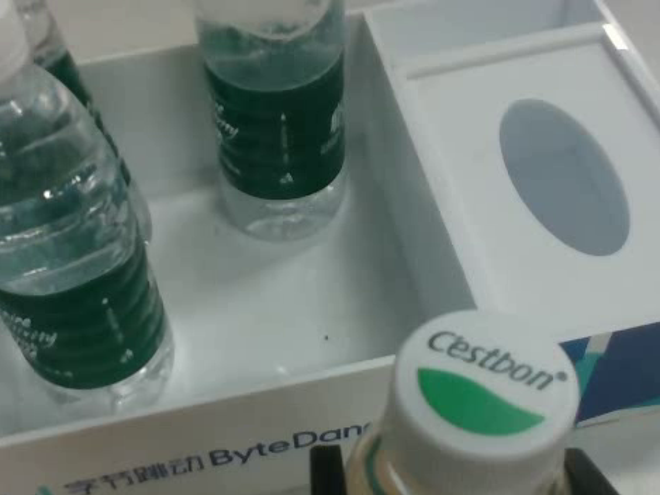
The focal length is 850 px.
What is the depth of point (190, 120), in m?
0.431
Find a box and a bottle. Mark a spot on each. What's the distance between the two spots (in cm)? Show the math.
Box: pixel (528, 179), depth ~ 34.4 cm
Bottle: pixel (272, 52), depth ~ 33.6 cm
Difference across the image ~ 11.3 cm
Depth difference = 34.4 - 33.6 = 0.8 cm
Distance = sqrt(difference across the image**2 + depth difference**2) = sqrt(11.3**2 + 0.8**2) = 11.3 cm
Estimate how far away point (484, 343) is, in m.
0.153
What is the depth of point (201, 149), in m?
0.447
